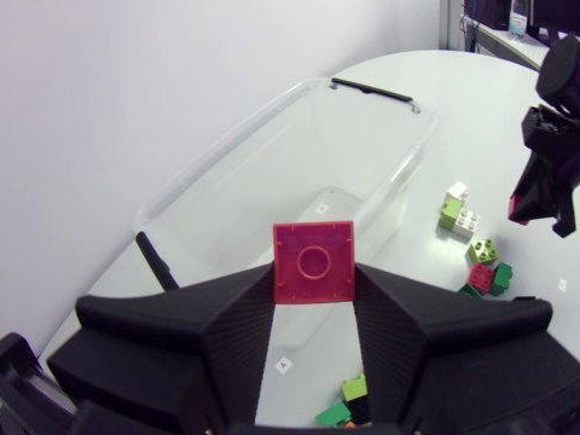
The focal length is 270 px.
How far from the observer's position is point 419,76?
58.7 cm

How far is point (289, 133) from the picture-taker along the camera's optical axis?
33.6 centimetres

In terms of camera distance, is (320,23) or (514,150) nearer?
(514,150)

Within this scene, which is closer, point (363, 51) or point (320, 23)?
point (320, 23)

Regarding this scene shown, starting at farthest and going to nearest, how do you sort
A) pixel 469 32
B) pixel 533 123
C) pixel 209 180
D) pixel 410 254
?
pixel 469 32 > pixel 410 254 > pixel 209 180 > pixel 533 123

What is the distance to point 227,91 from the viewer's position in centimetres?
50.3

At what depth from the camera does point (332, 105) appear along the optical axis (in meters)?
0.324

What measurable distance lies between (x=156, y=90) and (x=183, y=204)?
0.267m

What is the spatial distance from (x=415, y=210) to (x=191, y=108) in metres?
0.431

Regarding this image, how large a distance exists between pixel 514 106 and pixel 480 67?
225mm

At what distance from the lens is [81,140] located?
33.9 cm

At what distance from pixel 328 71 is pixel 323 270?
71.1 cm

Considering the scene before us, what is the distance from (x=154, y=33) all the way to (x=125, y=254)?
0.406 metres

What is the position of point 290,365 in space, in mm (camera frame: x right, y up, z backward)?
(-2, -177, -294)

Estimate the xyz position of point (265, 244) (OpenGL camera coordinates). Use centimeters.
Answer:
(-3.5, -3.9, -38.9)

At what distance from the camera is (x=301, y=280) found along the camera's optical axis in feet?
0.342

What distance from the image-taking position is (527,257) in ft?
0.897

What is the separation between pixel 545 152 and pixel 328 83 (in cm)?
26.1

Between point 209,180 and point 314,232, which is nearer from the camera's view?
point 314,232

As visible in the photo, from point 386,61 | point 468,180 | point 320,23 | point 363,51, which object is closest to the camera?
point 468,180

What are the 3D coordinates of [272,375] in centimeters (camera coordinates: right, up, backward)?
(-2.5, -19.0, -29.2)

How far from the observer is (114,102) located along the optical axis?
1.157 feet

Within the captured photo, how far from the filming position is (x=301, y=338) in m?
0.293
